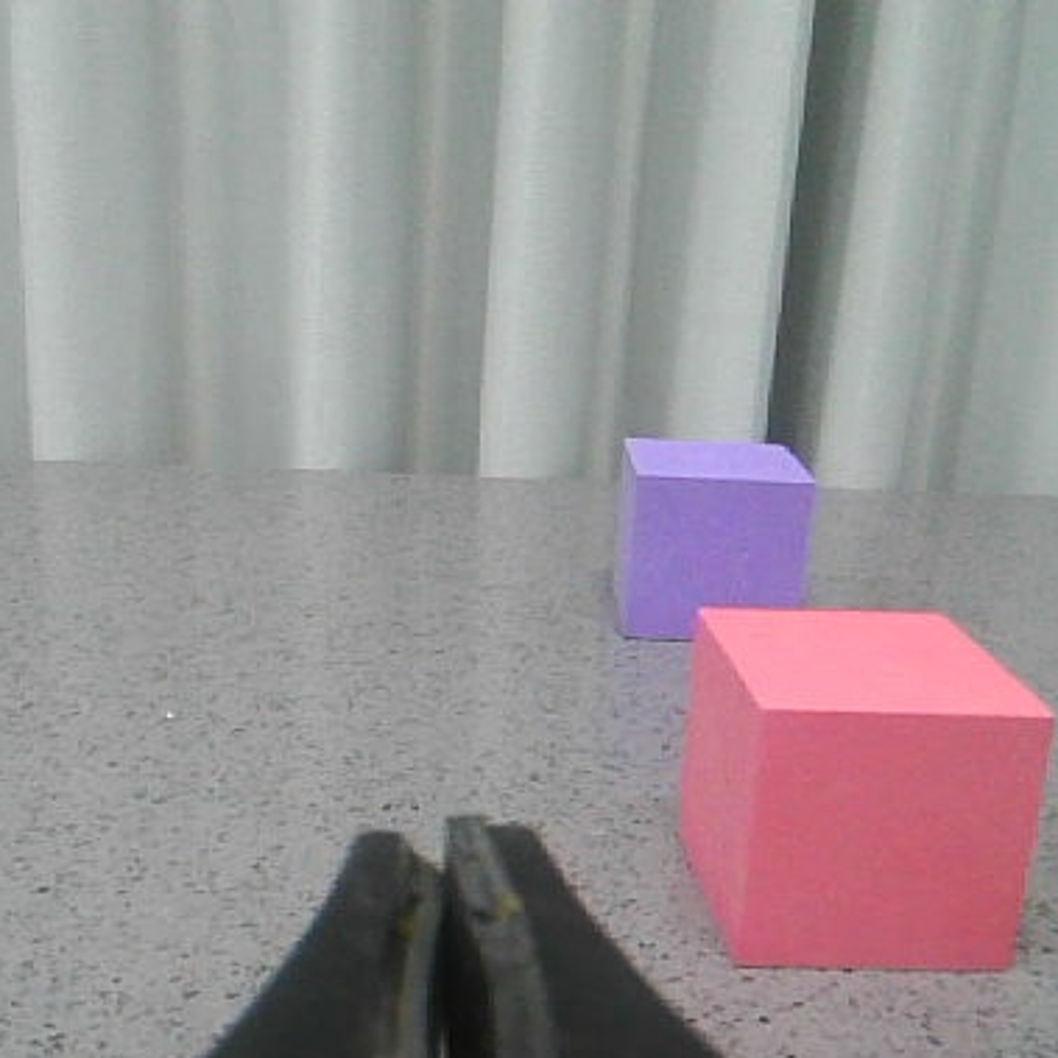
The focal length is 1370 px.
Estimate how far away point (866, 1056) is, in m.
0.264
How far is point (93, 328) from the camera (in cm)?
68.6
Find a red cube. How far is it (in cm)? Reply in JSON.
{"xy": [866, 755], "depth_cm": 27.4}
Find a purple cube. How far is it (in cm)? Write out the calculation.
Location: (718, 515)
Endpoints: (622, 537), (809, 543)
Apparent size = sqrt((809 - 622)^2 + (543 - 537)^2) = 187 px
Physical size: about 6.3 cm
Distance = focal length * physical size / apparent size = 1370 * 6.3 / 187 = 46.2 cm
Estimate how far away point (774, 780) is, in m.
0.276
